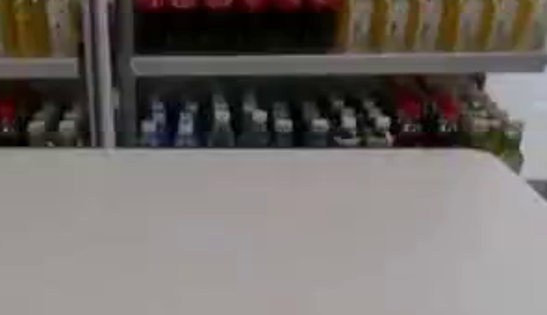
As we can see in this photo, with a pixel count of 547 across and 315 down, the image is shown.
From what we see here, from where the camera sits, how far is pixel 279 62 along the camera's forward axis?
1320 mm

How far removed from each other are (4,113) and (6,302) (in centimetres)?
105.0

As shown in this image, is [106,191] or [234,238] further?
[106,191]

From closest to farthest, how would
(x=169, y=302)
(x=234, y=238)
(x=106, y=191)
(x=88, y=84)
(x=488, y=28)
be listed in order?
(x=169, y=302) < (x=234, y=238) < (x=106, y=191) < (x=88, y=84) < (x=488, y=28)

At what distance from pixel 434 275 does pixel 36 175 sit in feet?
1.198

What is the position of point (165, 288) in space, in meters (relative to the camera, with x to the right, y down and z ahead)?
(-0.074, 0.089, 0.407)

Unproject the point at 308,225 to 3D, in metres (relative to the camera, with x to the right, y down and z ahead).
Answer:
(0.027, 0.056, 0.506)

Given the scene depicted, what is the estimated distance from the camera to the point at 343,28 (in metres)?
1.345

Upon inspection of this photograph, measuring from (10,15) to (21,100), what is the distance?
0.700 feet

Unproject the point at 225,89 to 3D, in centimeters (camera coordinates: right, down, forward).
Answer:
(-12.4, -16.4, 153.6)

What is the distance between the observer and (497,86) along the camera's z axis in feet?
6.173

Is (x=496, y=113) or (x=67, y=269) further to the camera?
(x=496, y=113)

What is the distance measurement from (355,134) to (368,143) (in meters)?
0.038

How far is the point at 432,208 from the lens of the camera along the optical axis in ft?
1.804

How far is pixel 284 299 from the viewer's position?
40.6 centimetres

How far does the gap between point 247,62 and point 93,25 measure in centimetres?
32.8

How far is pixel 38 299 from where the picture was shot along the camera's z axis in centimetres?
38.3

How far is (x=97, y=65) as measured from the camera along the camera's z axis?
3.877 feet

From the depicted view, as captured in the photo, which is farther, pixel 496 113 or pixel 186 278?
pixel 496 113

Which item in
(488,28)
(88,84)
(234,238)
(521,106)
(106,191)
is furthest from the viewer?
(521,106)

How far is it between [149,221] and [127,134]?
858mm

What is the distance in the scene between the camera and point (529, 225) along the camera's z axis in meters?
0.530

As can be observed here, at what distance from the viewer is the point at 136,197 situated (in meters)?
0.534
